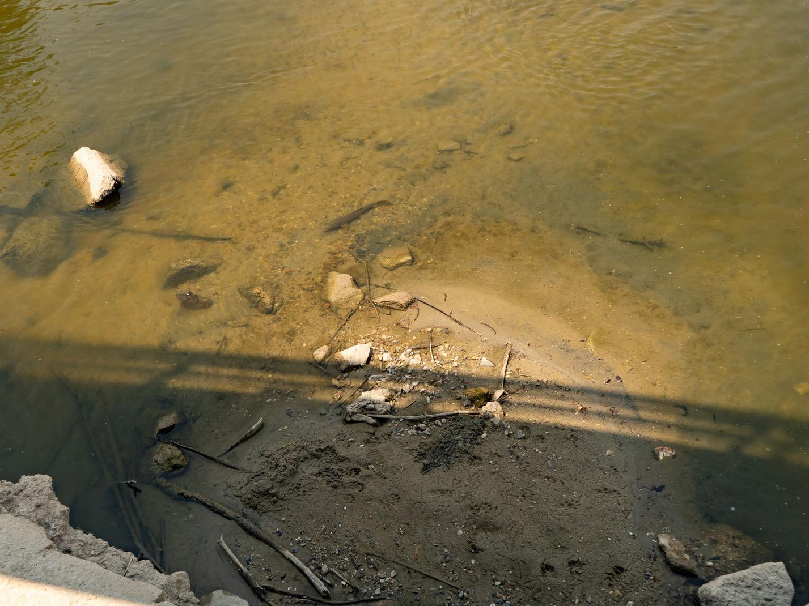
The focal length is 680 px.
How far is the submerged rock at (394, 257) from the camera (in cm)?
689.5
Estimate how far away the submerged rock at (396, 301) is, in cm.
637.1
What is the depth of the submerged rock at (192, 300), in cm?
685.2
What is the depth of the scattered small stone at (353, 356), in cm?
590.6
